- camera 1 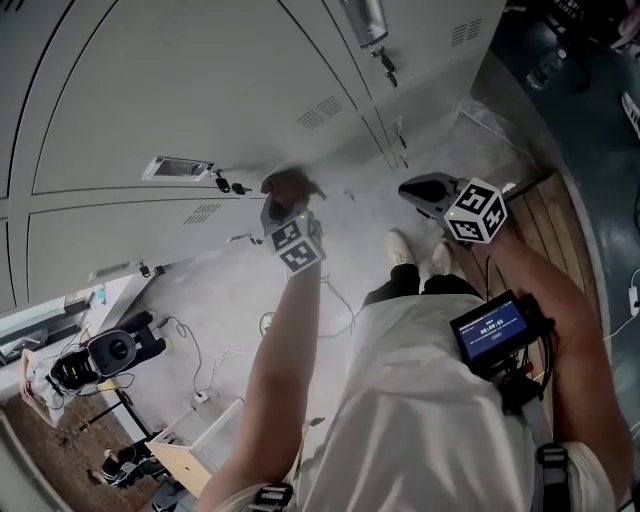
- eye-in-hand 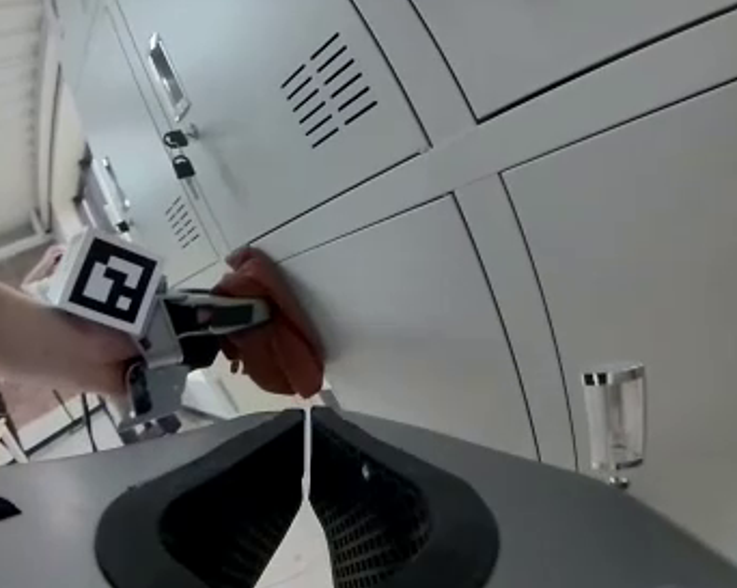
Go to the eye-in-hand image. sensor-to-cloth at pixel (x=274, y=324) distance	12 inches.
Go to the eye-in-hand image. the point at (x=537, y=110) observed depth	6 inches.
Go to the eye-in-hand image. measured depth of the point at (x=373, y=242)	10 inches.
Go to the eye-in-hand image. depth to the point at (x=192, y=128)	11 inches.
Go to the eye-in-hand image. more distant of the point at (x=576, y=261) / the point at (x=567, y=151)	The point at (x=576, y=261).
